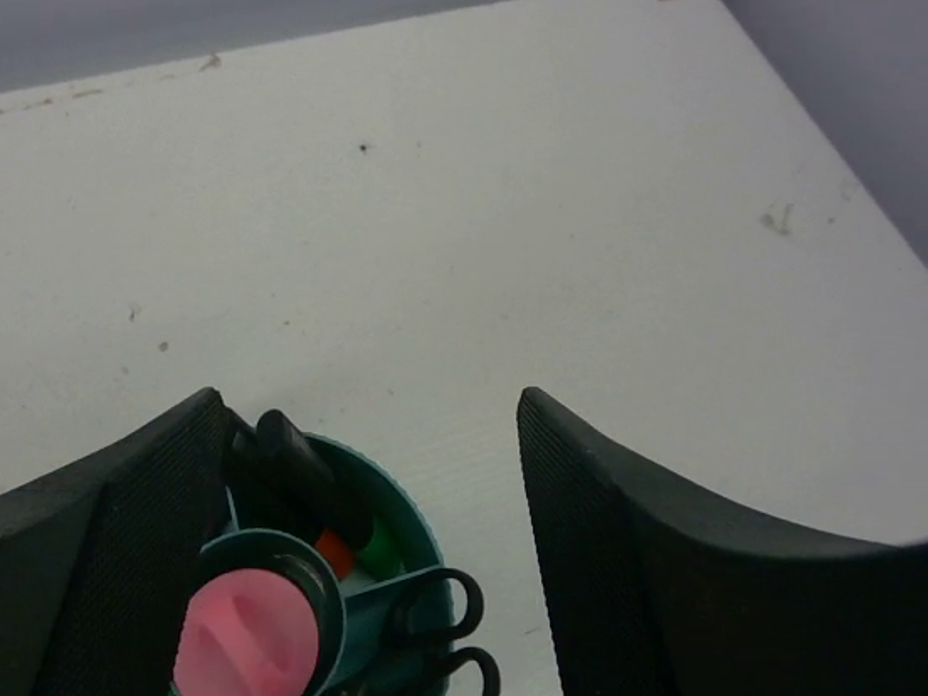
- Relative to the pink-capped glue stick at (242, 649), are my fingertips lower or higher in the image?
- In the image, the fingertips appear higher than the pink-capped glue stick at (242, 649).
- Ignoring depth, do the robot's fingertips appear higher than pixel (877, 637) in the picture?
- Yes.
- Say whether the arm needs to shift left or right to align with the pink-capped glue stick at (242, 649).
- Left, as far as I can tell.
